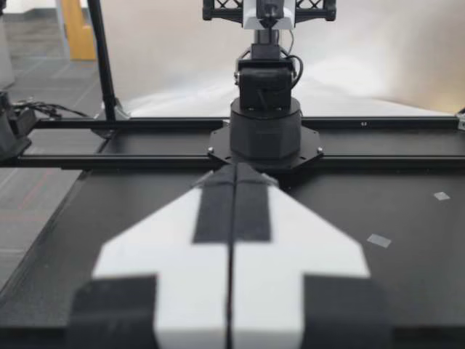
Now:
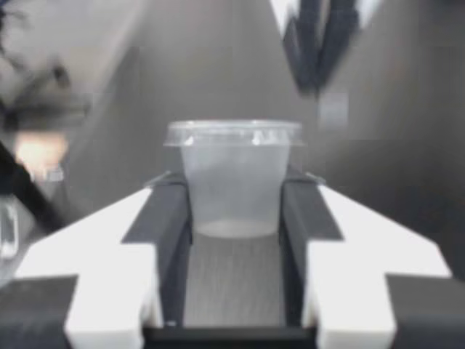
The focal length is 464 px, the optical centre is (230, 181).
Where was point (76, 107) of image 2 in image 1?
out of view
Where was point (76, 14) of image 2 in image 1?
out of view
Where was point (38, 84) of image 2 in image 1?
out of view
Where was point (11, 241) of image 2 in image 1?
out of view
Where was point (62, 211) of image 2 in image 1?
out of view
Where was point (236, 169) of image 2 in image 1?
out of view
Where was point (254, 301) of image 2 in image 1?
out of view
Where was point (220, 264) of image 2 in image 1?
out of view
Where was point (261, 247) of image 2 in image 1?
out of view
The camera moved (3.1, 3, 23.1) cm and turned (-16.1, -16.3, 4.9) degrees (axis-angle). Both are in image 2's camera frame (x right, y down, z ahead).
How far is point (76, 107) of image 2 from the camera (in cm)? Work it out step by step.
Match in image 1: out of view, so can't triangulate
Estimated depth ≈ 159.7 cm
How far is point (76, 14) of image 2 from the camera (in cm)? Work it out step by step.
Match in image 1: out of view, so can't triangulate
Estimated depth ≈ 210.4 cm
